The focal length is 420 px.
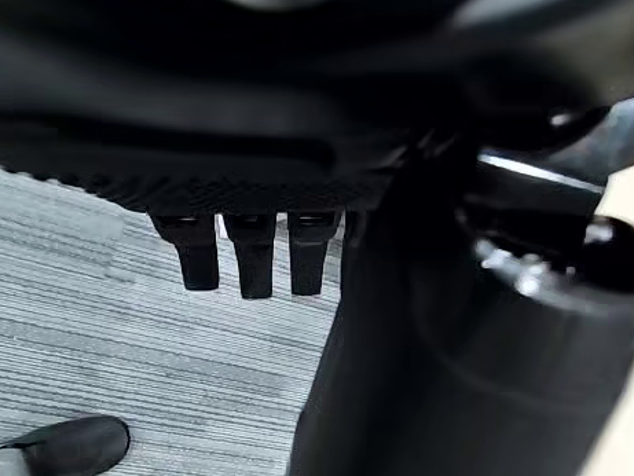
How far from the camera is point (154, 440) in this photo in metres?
0.550

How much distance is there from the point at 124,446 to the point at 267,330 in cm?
24.1

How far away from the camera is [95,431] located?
475mm

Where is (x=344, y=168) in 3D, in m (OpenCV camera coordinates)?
(0.005, -0.012, 0.071)

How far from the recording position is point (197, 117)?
0.193 feet

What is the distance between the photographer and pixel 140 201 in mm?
81

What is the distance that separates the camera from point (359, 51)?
2.12 inches

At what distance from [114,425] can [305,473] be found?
509 millimetres

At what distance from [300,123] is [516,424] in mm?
54

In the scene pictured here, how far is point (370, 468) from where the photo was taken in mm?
71

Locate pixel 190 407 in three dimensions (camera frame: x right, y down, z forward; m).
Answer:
(-0.179, 0.240, 0.573)

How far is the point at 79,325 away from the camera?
1.778ft

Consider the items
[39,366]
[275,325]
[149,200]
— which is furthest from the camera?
[275,325]

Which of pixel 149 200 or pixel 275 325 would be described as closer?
pixel 149 200

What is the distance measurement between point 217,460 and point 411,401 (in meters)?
0.605

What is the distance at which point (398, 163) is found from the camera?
2.70 inches

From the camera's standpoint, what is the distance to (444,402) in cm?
6.4

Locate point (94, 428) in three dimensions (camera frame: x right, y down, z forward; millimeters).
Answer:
(-265, 226, 476)

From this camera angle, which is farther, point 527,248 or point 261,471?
point 261,471

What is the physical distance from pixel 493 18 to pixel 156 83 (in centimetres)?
4.3

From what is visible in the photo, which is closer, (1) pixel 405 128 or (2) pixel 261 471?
(1) pixel 405 128

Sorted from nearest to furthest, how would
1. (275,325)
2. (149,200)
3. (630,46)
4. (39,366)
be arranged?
(630,46) < (149,200) < (39,366) < (275,325)

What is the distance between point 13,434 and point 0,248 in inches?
9.26
